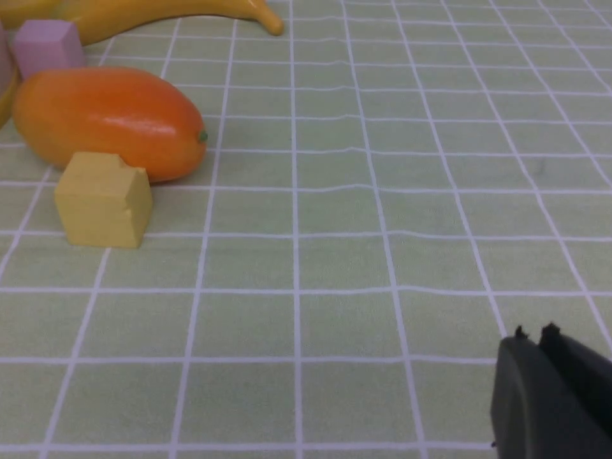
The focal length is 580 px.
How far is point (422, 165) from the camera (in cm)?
36.7
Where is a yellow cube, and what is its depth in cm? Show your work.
Pixel: (102, 189)
Edges: (55, 197), (152, 202)
Size in the image = sqrt((152 - 55)^2 + (202 - 197)^2) = 97 px
Physical size ≈ 5.0 cm
Distance = focal length * physical size / size in the image = 580 * 5.0 / 97 = 29.9 cm
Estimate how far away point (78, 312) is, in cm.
27.5
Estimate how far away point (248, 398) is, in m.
0.246
